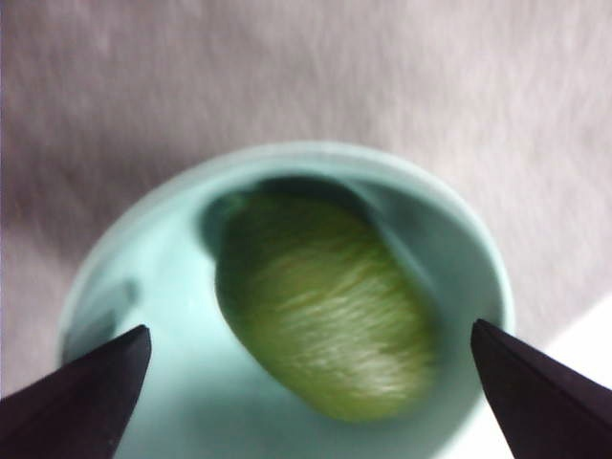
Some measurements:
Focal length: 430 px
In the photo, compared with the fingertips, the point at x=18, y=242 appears higher.
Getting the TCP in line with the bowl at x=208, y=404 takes 38 mm left and 42 mm down.
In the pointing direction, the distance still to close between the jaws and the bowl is 19 mm.
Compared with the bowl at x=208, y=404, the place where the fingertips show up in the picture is higher.
